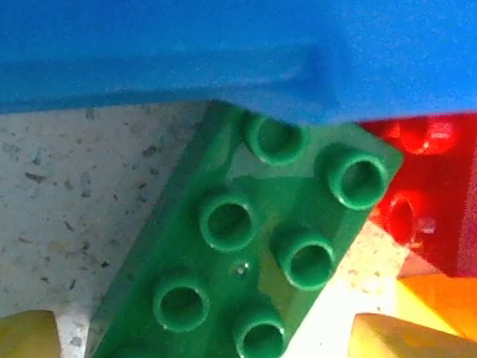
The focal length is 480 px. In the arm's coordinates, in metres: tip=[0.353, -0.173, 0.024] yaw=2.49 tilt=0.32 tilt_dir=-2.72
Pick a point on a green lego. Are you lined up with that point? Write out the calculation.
Green lego: at (263, 208)
Spot straight below the gripper: (202, 338)
Gap right in the picture: about 0.009 m
Gap up in the picture: about 0.028 m
Picture right, in the arm's axes = (cos(yaw), sin(yaw)) = (cos(2.49), sin(2.49)) = (-0.795, 0.606)
Picture up, in the arm's axes = (-sin(yaw), cos(yaw)) = (-0.606, -0.795)
Move = gap right * picture right + gap up * picture up = 0.009 * (-0.795, 0.606) + 0.028 * (-0.606, -0.795) = (-0.024, -0.017) m
Target = tip + move = (0.353, -0.173) + (-0.024, -0.017) = (0.329, -0.190) m
Length of the move = sqrt((-0.024)^2 + (-0.017)^2) = 0.029 m
Lined up (within 0.02 m)? 0.029 >= 0.02, so no
